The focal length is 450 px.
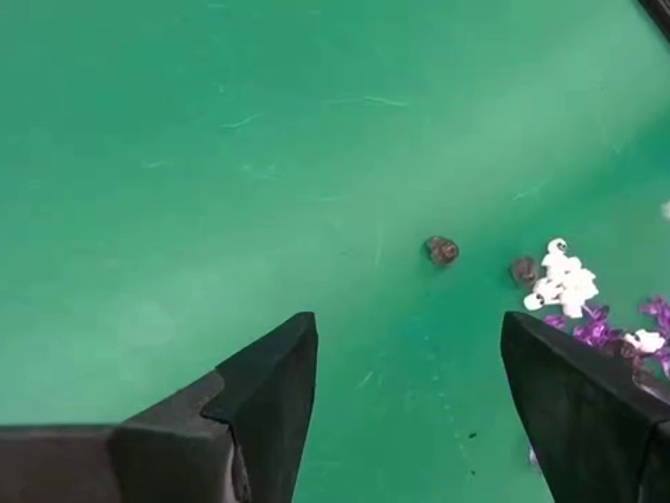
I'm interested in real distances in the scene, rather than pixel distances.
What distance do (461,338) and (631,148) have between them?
0.983ft

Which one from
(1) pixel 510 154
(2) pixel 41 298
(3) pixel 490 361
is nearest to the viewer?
(2) pixel 41 298

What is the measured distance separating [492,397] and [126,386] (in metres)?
0.22

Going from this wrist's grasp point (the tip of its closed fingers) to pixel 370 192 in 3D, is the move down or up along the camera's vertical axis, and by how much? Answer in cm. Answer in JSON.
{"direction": "up", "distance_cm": 6.2}

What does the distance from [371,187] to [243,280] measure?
113mm

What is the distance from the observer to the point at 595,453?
6.7cm

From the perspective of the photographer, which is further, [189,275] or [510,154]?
[510,154]

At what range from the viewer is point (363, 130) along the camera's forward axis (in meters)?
0.34

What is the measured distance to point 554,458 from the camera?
8.0 cm

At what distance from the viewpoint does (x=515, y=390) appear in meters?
0.10

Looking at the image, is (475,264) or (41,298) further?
(475,264)

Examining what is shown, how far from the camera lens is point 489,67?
40.6 centimetres

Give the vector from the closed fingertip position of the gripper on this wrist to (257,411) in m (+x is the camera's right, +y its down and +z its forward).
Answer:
(-0.029, 0.003, -0.042)

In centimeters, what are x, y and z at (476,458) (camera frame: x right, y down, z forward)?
(9.1, 13.2, 28.0)

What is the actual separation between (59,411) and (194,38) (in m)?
0.24

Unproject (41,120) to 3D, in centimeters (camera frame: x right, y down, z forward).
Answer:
(-16.6, -7.4, 26.8)

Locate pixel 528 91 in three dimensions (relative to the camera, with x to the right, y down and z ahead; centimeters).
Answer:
(18.3, -15.1, 41.3)

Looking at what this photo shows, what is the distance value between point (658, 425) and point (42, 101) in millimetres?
321

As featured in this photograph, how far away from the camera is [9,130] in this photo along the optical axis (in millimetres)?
261

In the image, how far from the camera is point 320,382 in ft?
0.87

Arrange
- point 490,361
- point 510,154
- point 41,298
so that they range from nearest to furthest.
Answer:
point 41,298
point 490,361
point 510,154

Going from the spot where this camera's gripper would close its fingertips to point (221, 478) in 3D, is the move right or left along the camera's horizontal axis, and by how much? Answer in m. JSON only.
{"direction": "left", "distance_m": 0.032}

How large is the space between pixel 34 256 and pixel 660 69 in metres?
0.64

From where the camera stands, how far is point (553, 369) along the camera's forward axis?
0.08m

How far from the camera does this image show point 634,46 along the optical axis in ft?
1.65

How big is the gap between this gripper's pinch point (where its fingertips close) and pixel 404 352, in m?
0.19
